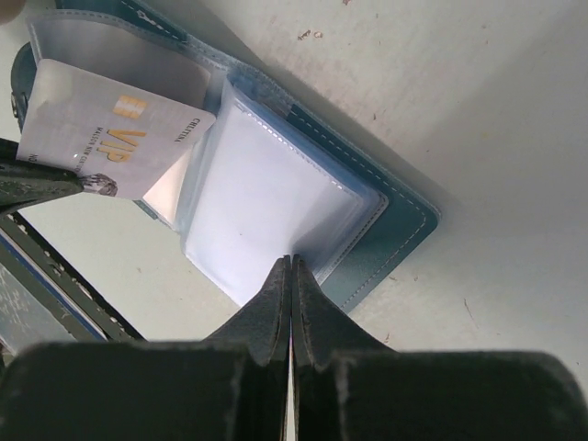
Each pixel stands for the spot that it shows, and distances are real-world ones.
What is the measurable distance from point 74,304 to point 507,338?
36.6 centimetres

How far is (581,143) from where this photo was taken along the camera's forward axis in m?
0.093

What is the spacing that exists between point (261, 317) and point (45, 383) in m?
0.059

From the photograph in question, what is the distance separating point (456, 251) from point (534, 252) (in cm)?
2.2

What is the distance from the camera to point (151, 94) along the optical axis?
0.406ft

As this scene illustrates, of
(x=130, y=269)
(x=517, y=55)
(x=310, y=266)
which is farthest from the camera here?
(x=130, y=269)

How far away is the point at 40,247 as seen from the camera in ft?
1.114

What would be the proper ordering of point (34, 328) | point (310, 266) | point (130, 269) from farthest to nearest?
1. point (34, 328)
2. point (130, 269)
3. point (310, 266)

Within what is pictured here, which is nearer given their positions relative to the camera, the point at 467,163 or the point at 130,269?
the point at 467,163

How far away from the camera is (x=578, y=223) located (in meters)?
0.102

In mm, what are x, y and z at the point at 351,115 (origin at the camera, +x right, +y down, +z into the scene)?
(18, -32, 121)

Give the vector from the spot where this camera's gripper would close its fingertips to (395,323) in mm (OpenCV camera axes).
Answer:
(42, 24, 8)

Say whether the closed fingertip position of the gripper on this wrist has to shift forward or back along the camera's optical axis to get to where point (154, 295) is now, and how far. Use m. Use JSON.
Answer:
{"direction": "forward", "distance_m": 0.118}

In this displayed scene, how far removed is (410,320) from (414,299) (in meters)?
0.012

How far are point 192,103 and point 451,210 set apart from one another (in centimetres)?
9.0

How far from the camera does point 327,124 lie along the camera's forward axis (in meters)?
0.126

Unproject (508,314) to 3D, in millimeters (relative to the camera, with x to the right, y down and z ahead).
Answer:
(70, 31, 128)

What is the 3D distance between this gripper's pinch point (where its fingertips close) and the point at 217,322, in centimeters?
10.9

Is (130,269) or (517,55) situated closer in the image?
(517,55)

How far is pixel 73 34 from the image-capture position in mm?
118

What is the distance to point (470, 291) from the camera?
0.131 meters

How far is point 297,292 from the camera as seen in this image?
0.106 metres

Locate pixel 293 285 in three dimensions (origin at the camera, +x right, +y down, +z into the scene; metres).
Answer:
(0.000, 0.018, 0.113)

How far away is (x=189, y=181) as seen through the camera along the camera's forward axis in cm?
15.5

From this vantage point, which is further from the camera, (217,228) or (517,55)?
(217,228)

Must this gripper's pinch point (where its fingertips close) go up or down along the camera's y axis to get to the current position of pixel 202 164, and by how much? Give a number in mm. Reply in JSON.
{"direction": "up", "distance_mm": 37}

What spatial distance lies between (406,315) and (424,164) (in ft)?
0.210
